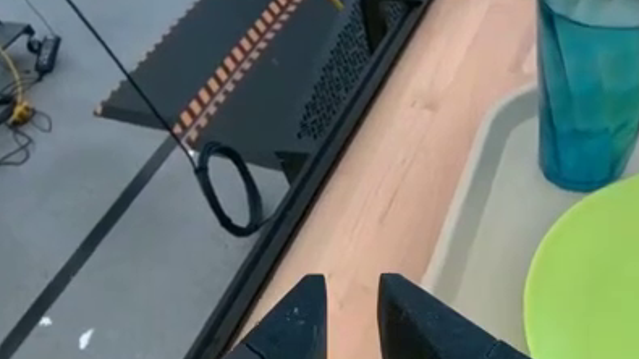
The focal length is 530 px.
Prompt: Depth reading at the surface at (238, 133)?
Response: About 1.83 metres.

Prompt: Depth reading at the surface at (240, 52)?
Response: About 2.15 metres.

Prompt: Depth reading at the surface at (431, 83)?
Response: About 0.52 metres.

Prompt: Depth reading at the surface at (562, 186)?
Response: About 0.41 metres.

